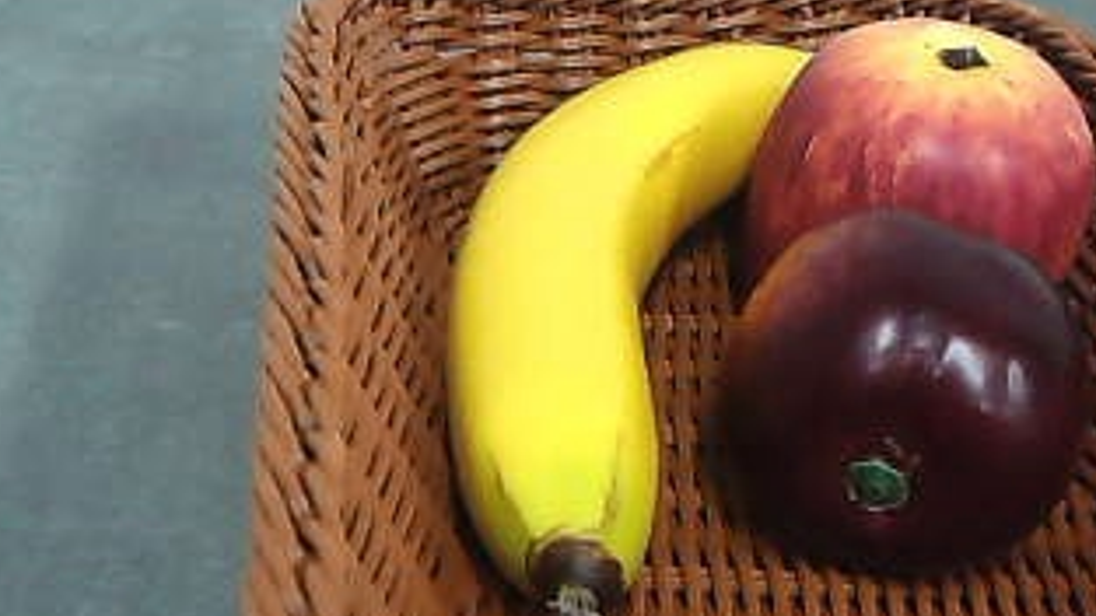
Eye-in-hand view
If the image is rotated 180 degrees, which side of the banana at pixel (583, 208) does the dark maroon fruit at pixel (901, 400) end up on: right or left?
left
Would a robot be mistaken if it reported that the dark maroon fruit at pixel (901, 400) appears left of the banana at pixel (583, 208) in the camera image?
yes
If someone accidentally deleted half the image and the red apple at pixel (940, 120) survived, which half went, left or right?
left
